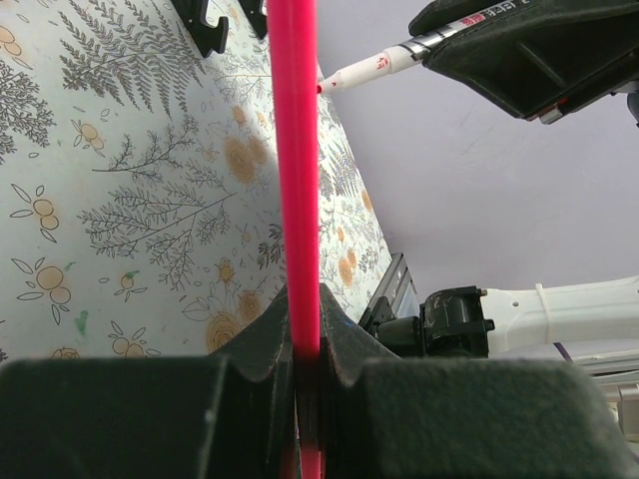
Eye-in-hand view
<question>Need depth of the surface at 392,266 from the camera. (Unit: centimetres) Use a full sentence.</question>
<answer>The z-distance from the camera to the surface at 392,266 is 72.1 cm.</answer>
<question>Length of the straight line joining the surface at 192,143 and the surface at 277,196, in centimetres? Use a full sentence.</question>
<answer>The distance from the surface at 192,143 to the surface at 277,196 is 12.0 cm.</answer>
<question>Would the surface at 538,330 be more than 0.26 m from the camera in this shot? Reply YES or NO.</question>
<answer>YES</answer>
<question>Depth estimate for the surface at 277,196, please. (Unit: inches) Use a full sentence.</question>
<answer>The surface at 277,196 has a depth from the camera of 16.3 in.</answer>
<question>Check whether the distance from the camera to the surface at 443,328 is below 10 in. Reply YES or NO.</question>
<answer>NO</answer>
